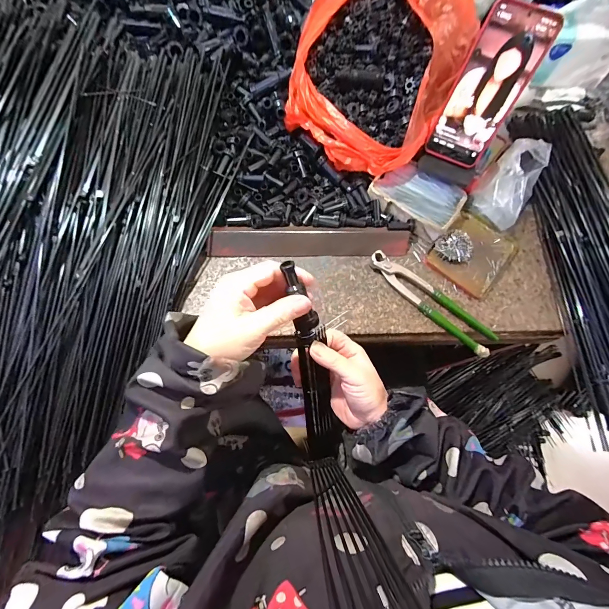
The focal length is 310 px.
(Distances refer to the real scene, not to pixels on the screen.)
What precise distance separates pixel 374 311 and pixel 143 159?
1.185 ft

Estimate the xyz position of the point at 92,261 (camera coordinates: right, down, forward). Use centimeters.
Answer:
(-24.3, -5.0, 35.2)

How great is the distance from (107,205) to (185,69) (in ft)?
0.764

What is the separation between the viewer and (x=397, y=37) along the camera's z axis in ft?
1.412

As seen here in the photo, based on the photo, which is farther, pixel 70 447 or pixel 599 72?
pixel 599 72

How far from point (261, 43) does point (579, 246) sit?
564 mm

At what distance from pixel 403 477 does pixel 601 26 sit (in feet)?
2.315

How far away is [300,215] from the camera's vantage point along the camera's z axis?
0.457 metres

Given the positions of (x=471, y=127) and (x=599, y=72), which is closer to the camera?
(x=471, y=127)

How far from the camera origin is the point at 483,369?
1021 mm

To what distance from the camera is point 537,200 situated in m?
0.506

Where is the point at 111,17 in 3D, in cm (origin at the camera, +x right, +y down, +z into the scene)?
(-31.5, -46.8, 50.8)

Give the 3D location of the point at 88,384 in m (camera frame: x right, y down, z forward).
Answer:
(-0.241, 0.089, 0.339)

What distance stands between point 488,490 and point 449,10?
55.0 cm

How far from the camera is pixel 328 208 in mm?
460

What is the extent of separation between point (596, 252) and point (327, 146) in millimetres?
410

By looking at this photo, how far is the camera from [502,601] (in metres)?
0.182

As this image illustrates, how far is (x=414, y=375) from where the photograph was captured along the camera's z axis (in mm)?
791

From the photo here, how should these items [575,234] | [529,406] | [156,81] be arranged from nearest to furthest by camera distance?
[156,81] → [575,234] → [529,406]

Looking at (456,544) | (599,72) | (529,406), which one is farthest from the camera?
(529,406)

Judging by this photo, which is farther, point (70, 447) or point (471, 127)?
point (471, 127)

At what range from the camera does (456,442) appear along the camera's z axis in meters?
0.305

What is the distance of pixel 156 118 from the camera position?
1.345 feet
